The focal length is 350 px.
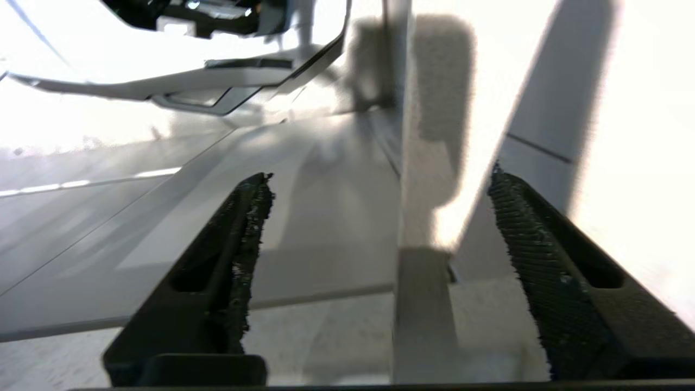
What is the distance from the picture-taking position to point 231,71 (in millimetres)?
638

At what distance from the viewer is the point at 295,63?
626 mm

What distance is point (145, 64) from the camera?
2.136 feet

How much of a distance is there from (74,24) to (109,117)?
0.273 meters

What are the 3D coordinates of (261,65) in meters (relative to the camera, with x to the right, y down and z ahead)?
(-0.155, -0.237, 0.624)

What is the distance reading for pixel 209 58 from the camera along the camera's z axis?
0.633m

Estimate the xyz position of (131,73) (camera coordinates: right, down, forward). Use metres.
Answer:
(-0.402, -0.231, 0.641)

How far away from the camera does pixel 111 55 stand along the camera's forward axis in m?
0.633

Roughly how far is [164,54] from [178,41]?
3.9 cm

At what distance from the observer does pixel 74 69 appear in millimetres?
609

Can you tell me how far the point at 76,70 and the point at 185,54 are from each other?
18.6cm

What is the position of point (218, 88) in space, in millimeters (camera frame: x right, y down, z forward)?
(-251, -210, 669)

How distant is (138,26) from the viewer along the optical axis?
64.8cm

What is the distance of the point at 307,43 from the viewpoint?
61.3 cm

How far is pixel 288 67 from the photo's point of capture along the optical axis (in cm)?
62.8
